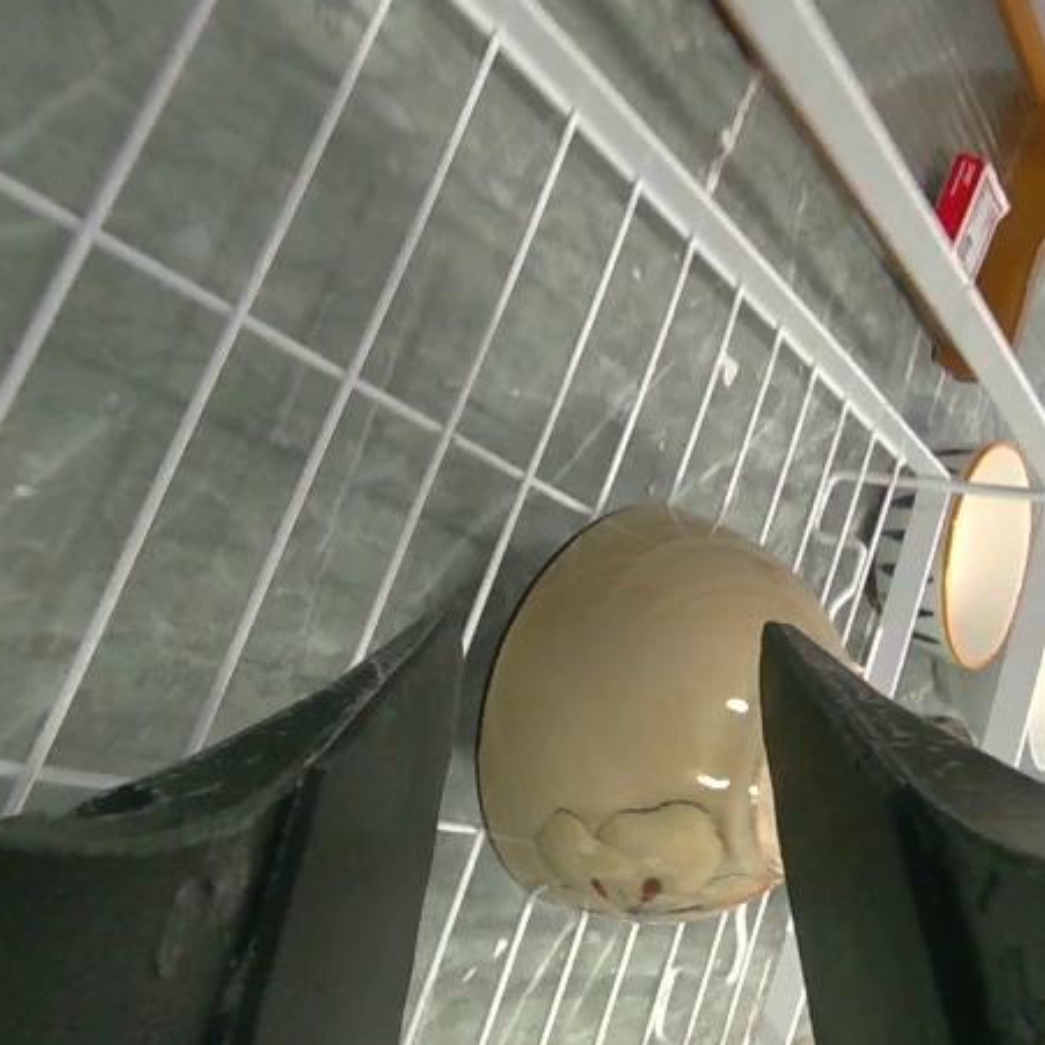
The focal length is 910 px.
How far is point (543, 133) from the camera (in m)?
0.268
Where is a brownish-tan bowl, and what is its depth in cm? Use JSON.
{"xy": [626, 793], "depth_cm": 20.0}
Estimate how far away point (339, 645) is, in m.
0.238
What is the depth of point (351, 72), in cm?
21.3
